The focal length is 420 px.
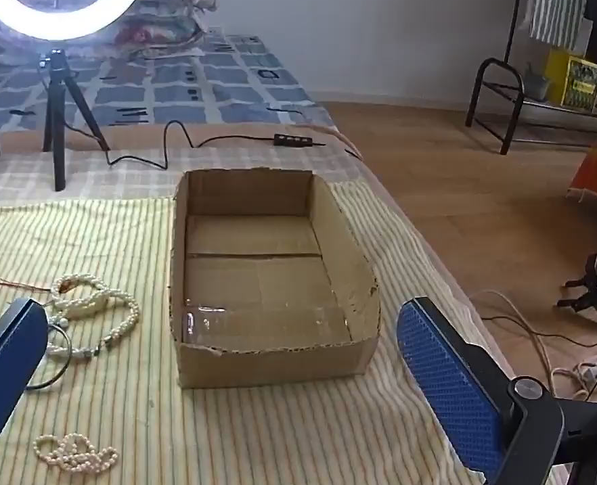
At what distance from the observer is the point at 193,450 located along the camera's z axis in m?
0.281

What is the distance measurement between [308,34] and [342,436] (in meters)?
1.767

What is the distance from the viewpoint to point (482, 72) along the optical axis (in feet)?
5.858

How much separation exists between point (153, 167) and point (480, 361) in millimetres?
590

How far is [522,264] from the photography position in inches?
43.00

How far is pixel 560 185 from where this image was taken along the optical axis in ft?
5.093

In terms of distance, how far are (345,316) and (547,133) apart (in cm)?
230.6

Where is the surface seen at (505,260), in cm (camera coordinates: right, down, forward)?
(60.2, 6.9, 110.1)

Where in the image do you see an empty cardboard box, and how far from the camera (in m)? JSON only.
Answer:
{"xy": [272, 279], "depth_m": 0.439}

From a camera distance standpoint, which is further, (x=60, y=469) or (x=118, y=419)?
(x=118, y=419)

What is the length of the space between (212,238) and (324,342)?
0.184m

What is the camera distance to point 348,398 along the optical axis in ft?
1.112

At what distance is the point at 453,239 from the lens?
1150mm

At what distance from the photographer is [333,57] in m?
1.805

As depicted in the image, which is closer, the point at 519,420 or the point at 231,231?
the point at 519,420

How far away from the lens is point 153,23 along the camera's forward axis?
109.9 centimetres

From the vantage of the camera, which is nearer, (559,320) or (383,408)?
(383,408)

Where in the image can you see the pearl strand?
(76, 452)

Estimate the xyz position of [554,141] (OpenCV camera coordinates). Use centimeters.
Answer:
(147.0, -49.3, 198.8)
